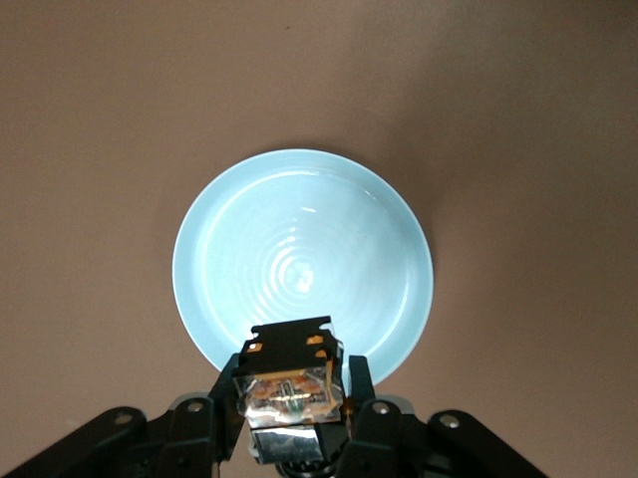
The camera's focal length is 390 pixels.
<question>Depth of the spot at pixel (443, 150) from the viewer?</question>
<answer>It's 26.6 centimetres away.</answer>
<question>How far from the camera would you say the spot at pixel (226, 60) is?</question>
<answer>I'd say 26.9 centimetres.</answer>
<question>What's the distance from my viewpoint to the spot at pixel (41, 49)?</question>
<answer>About 28.0 centimetres from the camera.</answer>
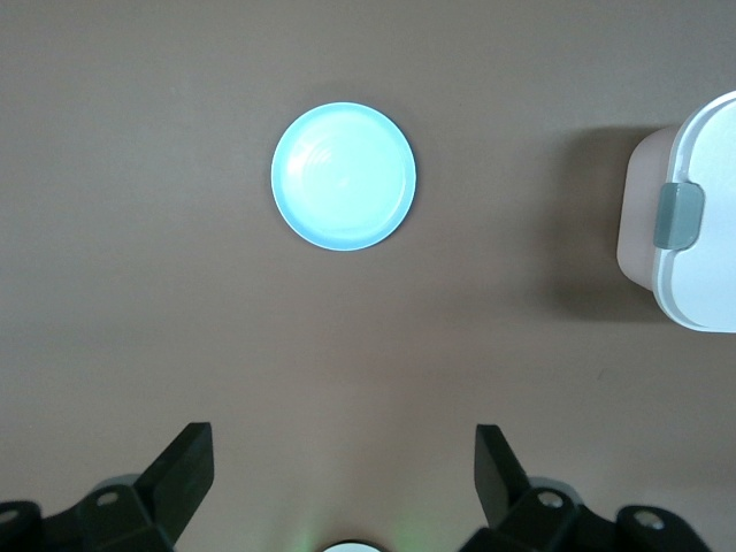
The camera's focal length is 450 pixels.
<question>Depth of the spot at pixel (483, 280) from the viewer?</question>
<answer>It's 60.9 centimetres away.</answer>
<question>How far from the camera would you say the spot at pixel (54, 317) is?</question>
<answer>I'd say 64.2 centimetres.</answer>
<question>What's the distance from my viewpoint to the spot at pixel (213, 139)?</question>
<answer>About 58.2 centimetres from the camera.</answer>
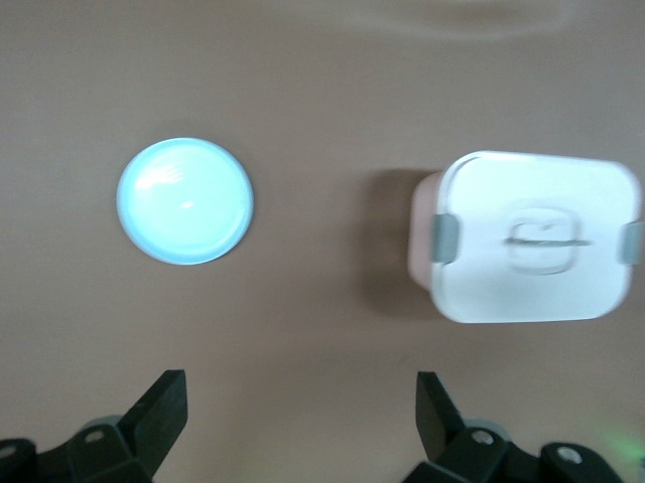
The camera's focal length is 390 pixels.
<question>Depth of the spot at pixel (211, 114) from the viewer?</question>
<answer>It's 58.2 centimetres away.</answer>
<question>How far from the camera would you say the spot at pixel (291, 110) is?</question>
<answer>I'd say 60.7 centimetres.</answer>
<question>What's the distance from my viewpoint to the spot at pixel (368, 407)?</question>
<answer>About 69.6 centimetres from the camera.</answer>
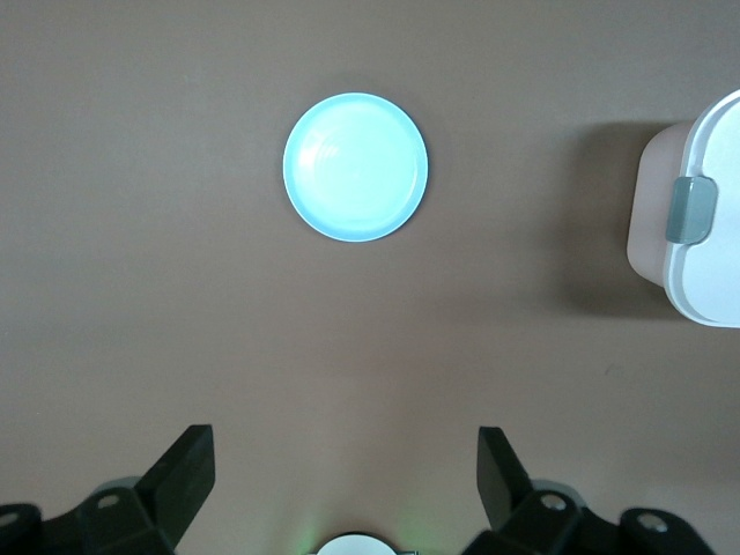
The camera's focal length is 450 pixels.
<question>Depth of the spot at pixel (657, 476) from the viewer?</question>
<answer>It's 66.9 centimetres away.</answer>
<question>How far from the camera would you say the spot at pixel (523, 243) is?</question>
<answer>I'd say 60.2 centimetres.</answer>
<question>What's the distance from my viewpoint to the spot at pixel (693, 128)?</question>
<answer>About 43.4 centimetres from the camera.</answer>
